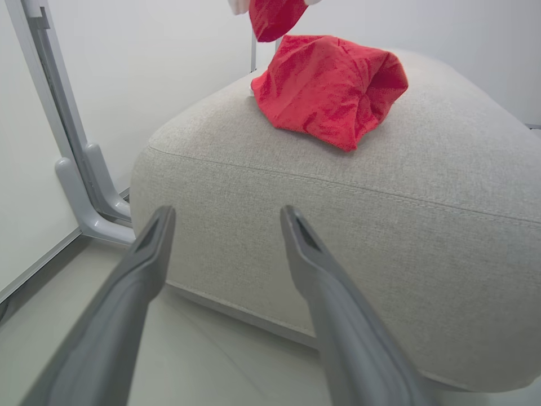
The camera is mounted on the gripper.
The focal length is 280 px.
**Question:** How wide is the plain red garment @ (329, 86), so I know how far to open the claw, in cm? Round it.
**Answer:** 16

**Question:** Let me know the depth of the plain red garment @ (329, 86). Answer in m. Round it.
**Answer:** 0.28

